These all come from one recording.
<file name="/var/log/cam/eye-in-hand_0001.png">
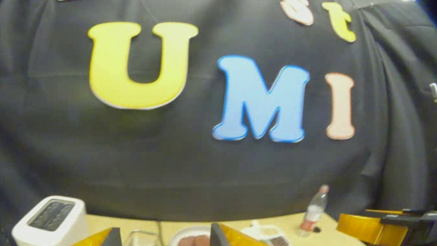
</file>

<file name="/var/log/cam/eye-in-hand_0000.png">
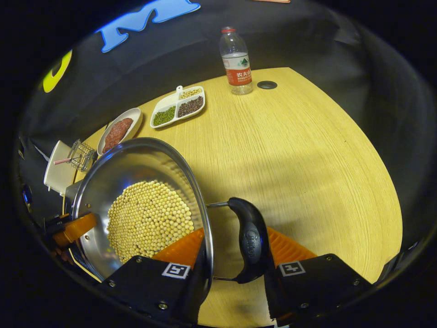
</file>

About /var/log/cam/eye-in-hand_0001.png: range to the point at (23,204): 18.3 inches
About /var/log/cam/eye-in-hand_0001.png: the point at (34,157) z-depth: 18.2 inches
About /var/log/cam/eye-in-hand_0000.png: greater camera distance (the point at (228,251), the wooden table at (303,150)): the wooden table at (303,150)
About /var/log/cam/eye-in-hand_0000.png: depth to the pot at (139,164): 7.9 inches
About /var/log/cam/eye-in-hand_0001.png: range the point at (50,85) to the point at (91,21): 10.0 inches
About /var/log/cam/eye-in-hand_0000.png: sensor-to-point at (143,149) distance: 7.1 inches
